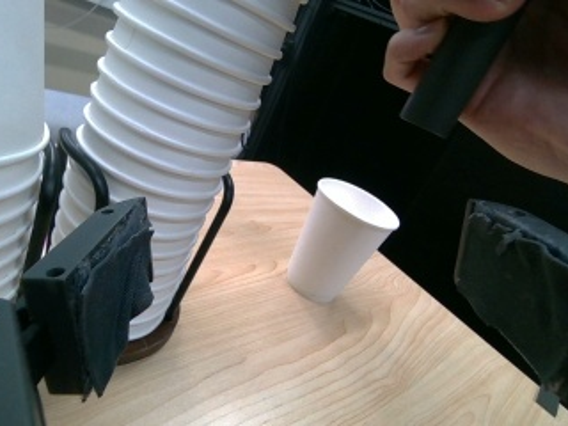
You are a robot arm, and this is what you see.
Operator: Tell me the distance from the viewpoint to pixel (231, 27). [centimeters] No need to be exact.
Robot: 17 centimeters
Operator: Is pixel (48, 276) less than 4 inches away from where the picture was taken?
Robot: Yes
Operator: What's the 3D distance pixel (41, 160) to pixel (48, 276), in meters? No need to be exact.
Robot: 0.13 meters
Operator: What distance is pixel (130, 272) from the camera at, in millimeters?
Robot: 87 millimeters
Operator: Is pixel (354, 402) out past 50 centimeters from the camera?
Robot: No
